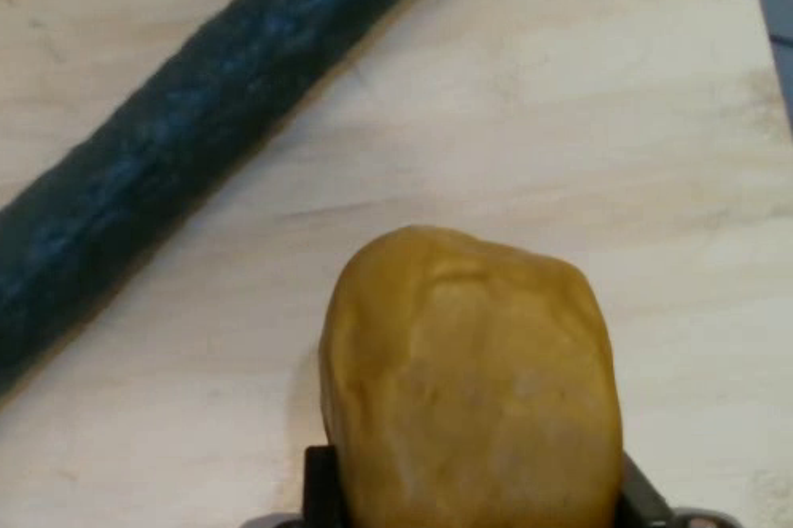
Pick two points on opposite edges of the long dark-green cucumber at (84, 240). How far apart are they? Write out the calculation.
Actual size ~ 3.5 cm
Edge pixels: (31, 184), (119, 277)
Apparent size = sqrt((119 - 31)**2 + (277 - 184)**2) = 128 px
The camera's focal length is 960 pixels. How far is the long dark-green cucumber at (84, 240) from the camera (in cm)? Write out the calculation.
Depth = focal length * actual size / apparent size = 960 * 3.5 / 128 = 26.2 cm
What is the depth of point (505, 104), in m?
0.30
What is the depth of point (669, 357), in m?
0.28
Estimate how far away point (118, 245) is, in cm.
27.2
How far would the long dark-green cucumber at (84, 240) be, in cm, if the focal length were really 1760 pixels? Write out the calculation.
Depth = focal length * actual size / apparent size = 1760 * 3.5 / 128 = 48.1 cm
